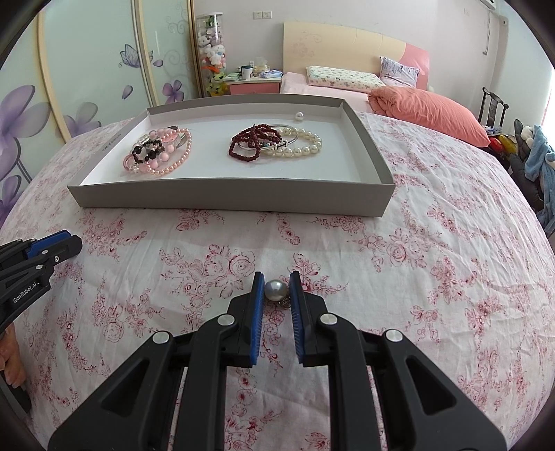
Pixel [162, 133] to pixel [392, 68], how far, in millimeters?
Roughly 2108 millimeters
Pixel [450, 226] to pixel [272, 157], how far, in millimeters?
Roughly 193 millimeters
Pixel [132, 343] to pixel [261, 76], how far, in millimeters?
Roughly 2010 millimeters
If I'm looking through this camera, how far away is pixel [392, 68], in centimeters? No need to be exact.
Roughly 135 centimeters
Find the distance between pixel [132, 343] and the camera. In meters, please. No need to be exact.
Roughly 0.10 meters
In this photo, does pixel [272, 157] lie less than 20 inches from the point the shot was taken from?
Yes
